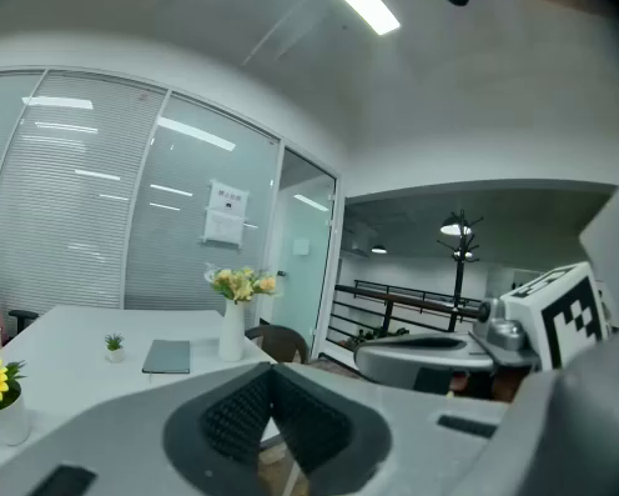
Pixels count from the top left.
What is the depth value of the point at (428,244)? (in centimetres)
318.9 cm
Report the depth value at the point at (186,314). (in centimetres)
93.1 cm
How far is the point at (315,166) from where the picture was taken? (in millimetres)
2265 mm
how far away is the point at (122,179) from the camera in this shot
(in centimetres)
84.4 cm
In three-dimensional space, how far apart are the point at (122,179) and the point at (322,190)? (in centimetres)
217.3 cm
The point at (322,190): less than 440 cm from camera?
yes
